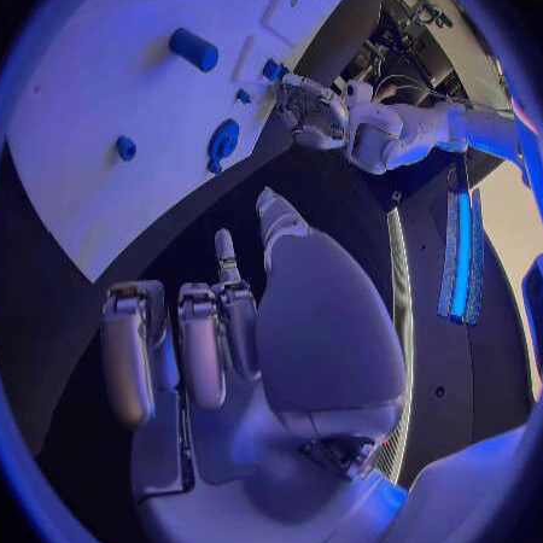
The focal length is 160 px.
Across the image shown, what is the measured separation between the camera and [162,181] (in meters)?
0.167

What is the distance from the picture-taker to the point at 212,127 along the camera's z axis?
7.15 inches

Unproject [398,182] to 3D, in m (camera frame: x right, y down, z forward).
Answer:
(2.009, -1.104, 1.953)

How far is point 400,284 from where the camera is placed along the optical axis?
145.3cm

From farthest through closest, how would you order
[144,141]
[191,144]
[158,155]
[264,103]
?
[264,103]
[191,144]
[158,155]
[144,141]

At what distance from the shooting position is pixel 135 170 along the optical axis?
4.56 inches

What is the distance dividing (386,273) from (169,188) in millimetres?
1942

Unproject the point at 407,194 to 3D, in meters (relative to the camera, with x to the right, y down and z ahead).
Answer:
(2.179, -0.968, 1.961)

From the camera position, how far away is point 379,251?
5.202ft

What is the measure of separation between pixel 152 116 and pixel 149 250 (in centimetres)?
21.4

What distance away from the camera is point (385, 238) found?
1827 mm

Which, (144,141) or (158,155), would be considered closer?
(144,141)

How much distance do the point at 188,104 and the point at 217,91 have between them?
42 millimetres

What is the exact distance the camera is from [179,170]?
0.184 meters

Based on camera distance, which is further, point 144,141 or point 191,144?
point 191,144

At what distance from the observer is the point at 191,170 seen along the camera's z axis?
21.0 cm

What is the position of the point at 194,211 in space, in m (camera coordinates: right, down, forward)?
(-0.174, -0.109, 0.336)

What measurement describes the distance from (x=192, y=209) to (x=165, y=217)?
0.085 metres

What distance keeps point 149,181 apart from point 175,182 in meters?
0.054

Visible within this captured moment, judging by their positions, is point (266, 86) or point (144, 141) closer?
point (144, 141)

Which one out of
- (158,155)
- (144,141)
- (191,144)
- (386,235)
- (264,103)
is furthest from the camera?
(386,235)

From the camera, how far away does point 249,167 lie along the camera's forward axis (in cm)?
46.0

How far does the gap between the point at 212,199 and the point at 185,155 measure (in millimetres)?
216
